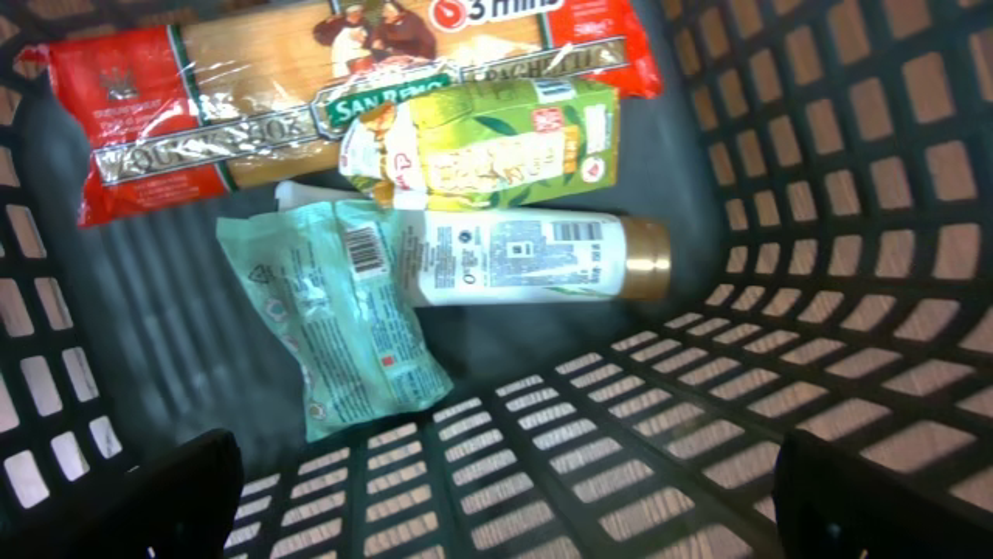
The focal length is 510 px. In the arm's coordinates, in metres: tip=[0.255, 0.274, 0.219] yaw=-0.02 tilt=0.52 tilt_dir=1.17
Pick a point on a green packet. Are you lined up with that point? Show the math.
Green packet: pixel (312, 258)
Going straight down, the gripper lands at: (428, 357)
Offset right in the picture ≈ -0.053 m
Offset up in the picture ≈ 0.045 m
Picture right, in the arm's axes = (cos(yaw), sin(yaw)) = (cos(-0.02), sin(-0.02)) = (1.000, -0.020)
Picture up, in the arm's axes = (-sin(yaw), cos(yaw)) = (0.020, 1.000)
Move = offset right × picture right + offset up × picture up = -0.053 × (1.000, -0.020) + 0.045 × (0.020, 1.000) = (-0.052, 0.046) m
New position = tip + move = (0.255, 0.274) + (-0.052, 0.046) = (0.203, 0.320) m
Length of the move = √((-0.052)² + 0.046²) = 0.069 m
Lined up (within 0.02 m)? 0.069 ≥ 0.02, so no
